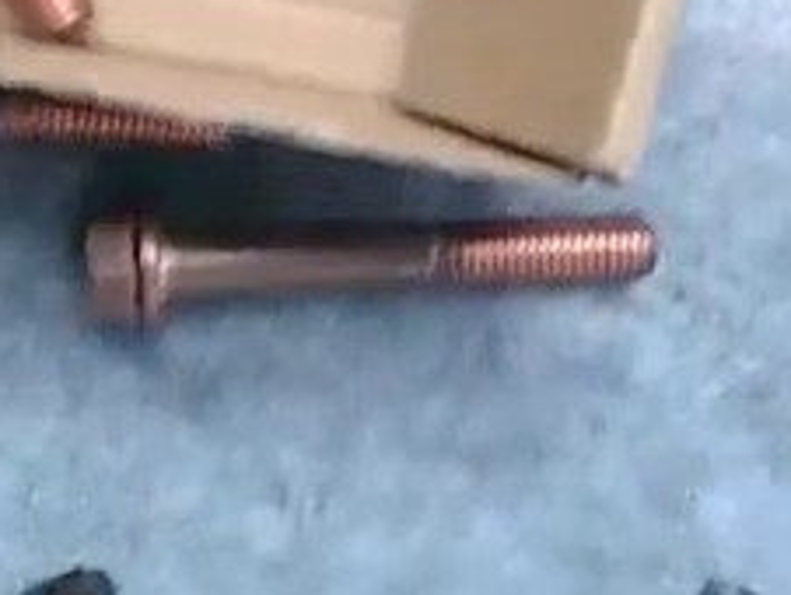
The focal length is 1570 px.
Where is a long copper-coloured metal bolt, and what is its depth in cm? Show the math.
Pixel: (145, 267)
Opposite edges: (89, 273), (652, 269)
Span in pixels = √((652 - 89)² + (273 - 269)²) = 563 px
Actual span ≈ 7.4 cm
Distance from the camera = focal length · actual span / span in pixels = 1570 · 7.4 / 563 = 20.6 cm
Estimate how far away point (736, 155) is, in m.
0.210
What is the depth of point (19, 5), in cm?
19.7
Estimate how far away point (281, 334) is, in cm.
21.7
